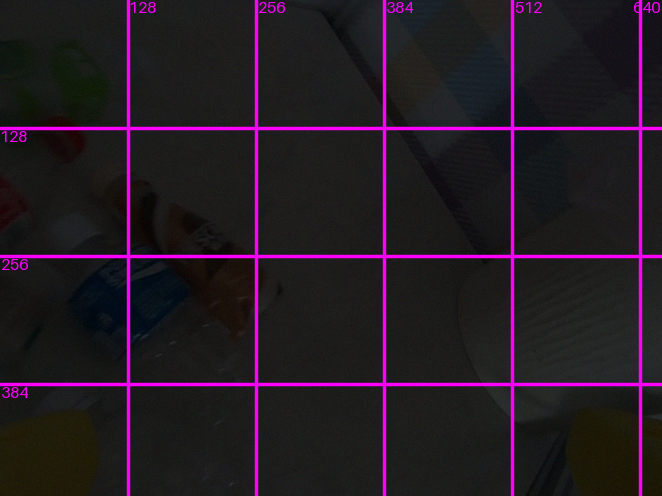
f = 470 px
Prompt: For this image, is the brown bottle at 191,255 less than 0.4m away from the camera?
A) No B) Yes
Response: B)

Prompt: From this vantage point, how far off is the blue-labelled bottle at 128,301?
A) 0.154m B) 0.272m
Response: B)

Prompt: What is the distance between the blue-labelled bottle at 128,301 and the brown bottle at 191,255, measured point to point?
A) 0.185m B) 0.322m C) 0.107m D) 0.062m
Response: D)

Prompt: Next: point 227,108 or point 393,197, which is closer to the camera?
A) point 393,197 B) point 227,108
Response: B)

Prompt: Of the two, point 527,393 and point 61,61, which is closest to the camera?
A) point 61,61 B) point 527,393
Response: A)

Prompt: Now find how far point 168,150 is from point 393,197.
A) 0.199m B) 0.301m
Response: B)

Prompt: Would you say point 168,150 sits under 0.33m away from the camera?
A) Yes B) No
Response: B)

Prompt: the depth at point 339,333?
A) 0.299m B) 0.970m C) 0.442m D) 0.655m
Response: C)

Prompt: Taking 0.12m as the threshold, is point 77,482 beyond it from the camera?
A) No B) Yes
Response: A)

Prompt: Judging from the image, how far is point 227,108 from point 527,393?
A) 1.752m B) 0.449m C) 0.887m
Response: B)

